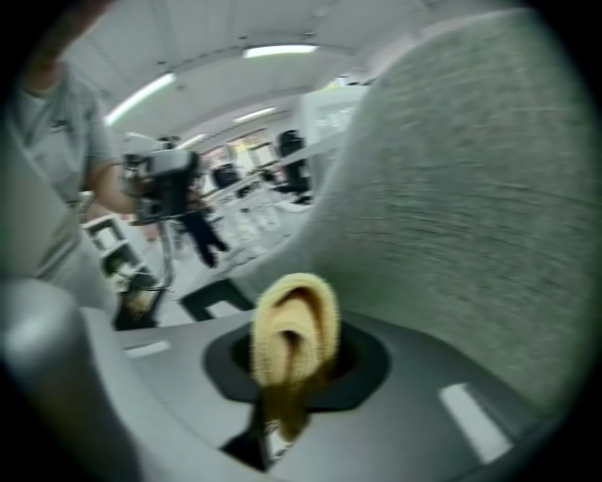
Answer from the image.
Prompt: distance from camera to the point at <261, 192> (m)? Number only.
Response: 1.56

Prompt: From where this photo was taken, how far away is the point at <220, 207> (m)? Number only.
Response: 1.27

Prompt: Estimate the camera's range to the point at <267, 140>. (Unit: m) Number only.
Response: 5.06

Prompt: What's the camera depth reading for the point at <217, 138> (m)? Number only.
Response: 4.13

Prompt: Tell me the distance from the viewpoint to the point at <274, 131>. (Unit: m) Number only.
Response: 4.94

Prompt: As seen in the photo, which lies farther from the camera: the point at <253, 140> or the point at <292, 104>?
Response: point at <253, 140>

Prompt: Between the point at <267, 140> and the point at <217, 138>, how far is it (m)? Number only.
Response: 1.94

